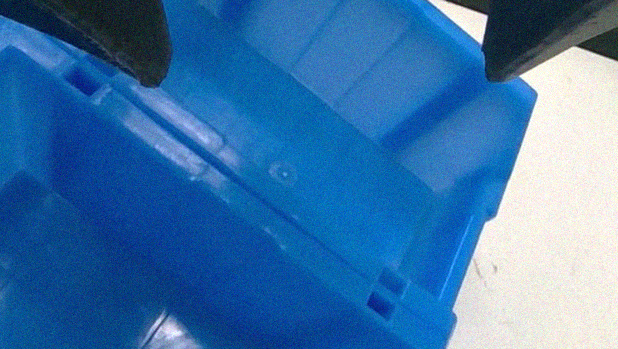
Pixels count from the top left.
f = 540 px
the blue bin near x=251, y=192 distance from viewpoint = 203 millimeters.
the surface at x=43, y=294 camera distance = 263 millimeters.
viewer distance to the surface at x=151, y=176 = 209 millimeters.
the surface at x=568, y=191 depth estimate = 443 millimeters.
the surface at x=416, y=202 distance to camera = 370 millimeters.
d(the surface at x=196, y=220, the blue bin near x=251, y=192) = 31 millimeters.
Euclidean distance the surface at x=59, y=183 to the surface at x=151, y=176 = 84 millimeters.
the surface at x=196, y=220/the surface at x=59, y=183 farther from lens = The surface at x=59, y=183.
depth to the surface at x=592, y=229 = 440 millimeters.
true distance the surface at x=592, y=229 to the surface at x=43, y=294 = 399 millimeters.
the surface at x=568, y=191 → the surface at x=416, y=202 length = 159 millimeters.
